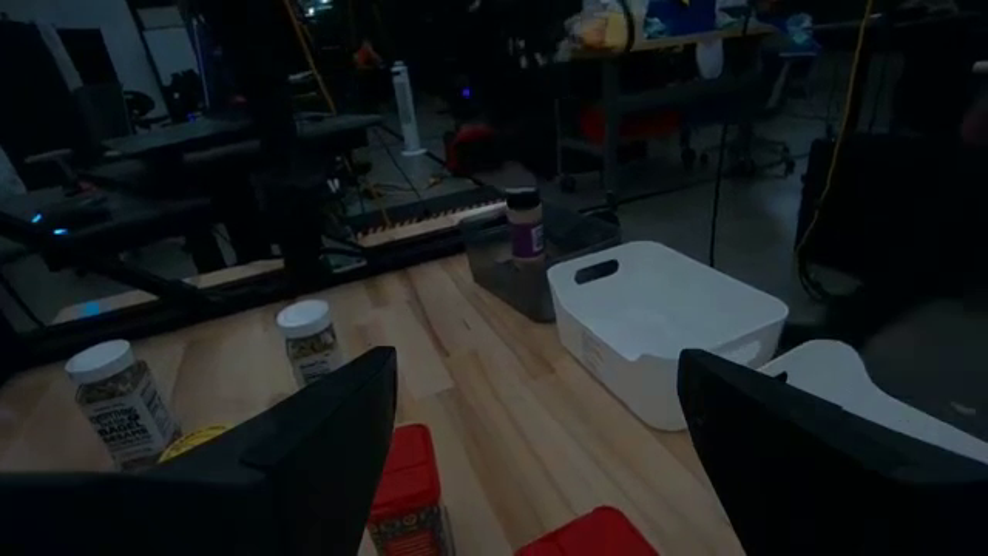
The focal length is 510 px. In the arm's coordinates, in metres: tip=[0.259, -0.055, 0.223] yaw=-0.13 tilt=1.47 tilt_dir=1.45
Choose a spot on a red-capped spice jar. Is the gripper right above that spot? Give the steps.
Red-capped spice jar: pixel (406, 522)
Going straight down, the gripper lands: below the image
Offset right in the image ≈ -0.084 m
Offset up in the image ≈ 0.103 m
Image right, in the arm's axes = (cos(yaw), sin(yaw)) = (cos(-0.13), sin(-0.13)) = (0.992, -0.130)
Image up, in the arm's axes = (-sin(yaw), cos(yaw)) = (0.130, 0.992)
Move = offset right · image right + offset up · image up = -0.084 · (0.992, -0.130) + 0.103 · (0.130, 0.992) = (-0.070, 0.113) m
New position = tip + move = (0.259, -0.055) + (-0.070, 0.113) = (0.189, 0.058) m
Distance to move = √((-0.070)² + 0.113²) = 0.133 m
Lined up (within 0.02 m)? 0.133 ≥ 0.02, so no
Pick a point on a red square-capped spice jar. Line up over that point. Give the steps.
Red square-capped spice jar: pixel (598, 533)
Going straight down, the gripper lands: below the image
Offset right in the image ≈ 0.019 m
Offset up in the image ≈ 0.076 m
Image right, in the arm's axes = (cos(yaw), sin(yaw)) = (cos(-0.13), sin(-0.13)) = (0.992, -0.130)
Image up, in the arm's axes = (-sin(yaw), cos(yaw)) = (0.130, 0.992)
Move = offset right · image right + offset up · image up = 0.019 · (0.992, -0.130) + 0.076 · (0.130, 0.992) = (0.029, 0.073) m
New position = tip + move = (0.259, -0.055) + (0.029, 0.073) = (0.288, 0.018) m
Distance to move = √(0.029² + 0.073²) = 0.079 m
Lined up before moving (within 0.02 m)? 0.079 ≥ 0.02, so no
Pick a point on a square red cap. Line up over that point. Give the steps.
Square red cap: pixel (409, 491)
Going straight down, the gripper lands: below the image
Offset right in the image ≈ -0.080 m
Offset up in the image ≈ 0.111 m
Image right, in the arm's axes = (cos(yaw), sin(yaw)) = (cos(-0.13), sin(-0.13)) = (0.992, -0.130)
Image up, in the arm's axes = (-sin(yaw), cos(yaw)) = (0.130, 0.992)
Move = offset right · image right + offset up · image up = -0.080 · (0.992, -0.130) + 0.111 · (0.130, 0.992) = (-0.065, 0.121) m
New position = tip + move = (0.259, -0.055) + (-0.065, 0.121) = (0.194, 0.066) m
Distance to move = √((-0.065)² + 0.121²) = 0.137 m
Lined up before moving (within 0.02 m)? 0.137 ≥ 0.02, so no
